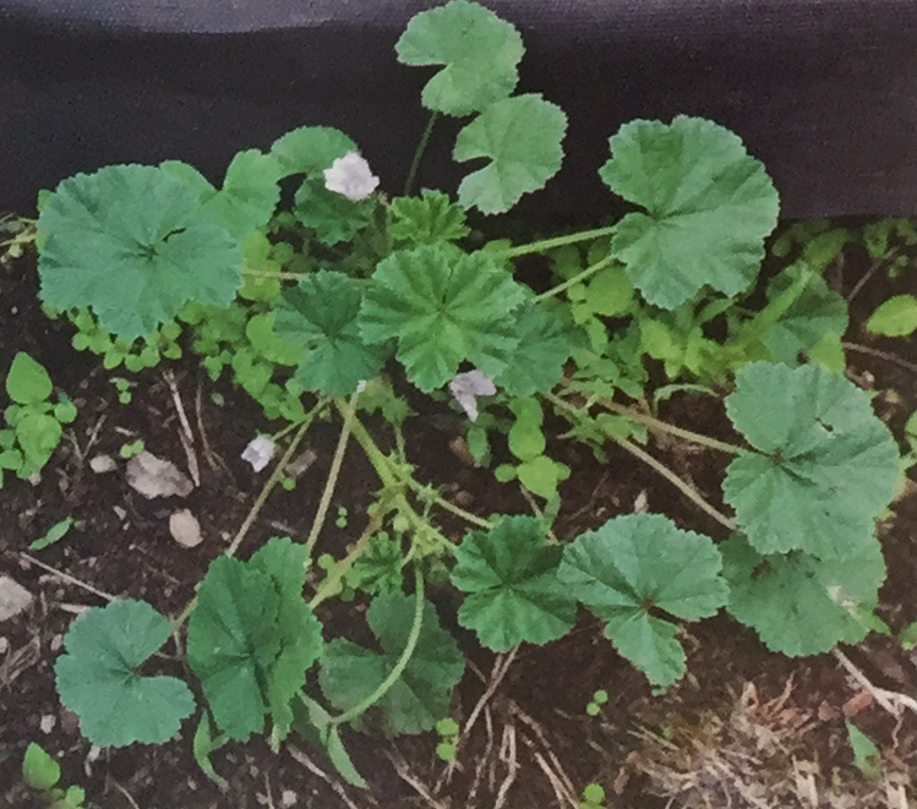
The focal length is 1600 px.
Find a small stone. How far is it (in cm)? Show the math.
Position in the image: (157, 477)
Endpoints: (127, 466), (192, 488)
Size in the image = √((192 − 127)² + (488 − 466)²) = 69 px
True size ≈ 2.2 cm
Distance = focal length × true size / size in the image = 1600 × 2.2 / 69 = 51.0 cm
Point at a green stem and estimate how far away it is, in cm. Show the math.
Position in the image: (258, 502)
Endpoints: (175, 632), (322, 399)
Size in the image = √((322 − 175)² + (632 − 399)²) = 275 px
True size ≈ 8.3 cm
Distance = focal length × true size / size in the image = 1600 × 8.3 / 275 = 48.3 cm
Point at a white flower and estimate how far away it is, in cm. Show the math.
Position in the image: (350, 178)
Endpoints: (326, 169), (375, 186)
Size in the image = √((375 − 326)² + (186 − 169)²) = 52 px
True size ≈ 1.5 cm
Distance = focal length × true size / size in the image = 1600 × 1.5 / 52 = 46.2 cm
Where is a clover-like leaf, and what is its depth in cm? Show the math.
Position in the image: (134, 249)
Endpoints: (38, 227), (239, 271)
Size in the image = √((239 − 38)² + (271 − 227)²) = 206 px
True size ≈ 5.5 cm
Distance = focal length × true size / size in the image = 1600 × 5.5 / 206 = 42.7 cm
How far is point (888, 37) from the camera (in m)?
0.444
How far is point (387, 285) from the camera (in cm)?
42.1
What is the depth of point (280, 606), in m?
0.430
